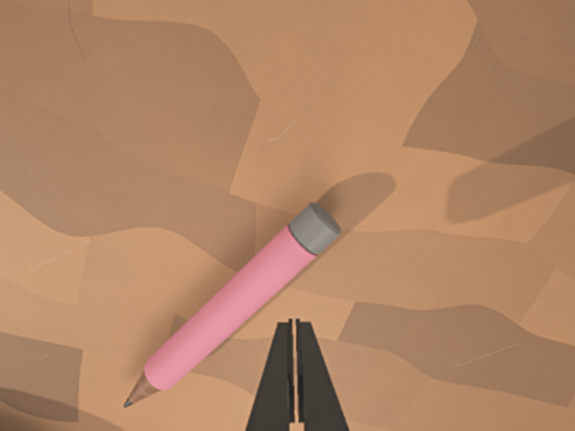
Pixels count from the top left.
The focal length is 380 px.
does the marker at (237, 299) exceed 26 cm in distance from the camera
No
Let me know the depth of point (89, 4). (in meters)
0.113
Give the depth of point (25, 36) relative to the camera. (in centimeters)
11.6
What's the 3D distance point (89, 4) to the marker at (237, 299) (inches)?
4.1
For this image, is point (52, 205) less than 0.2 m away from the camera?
Yes
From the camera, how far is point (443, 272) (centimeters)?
15.1
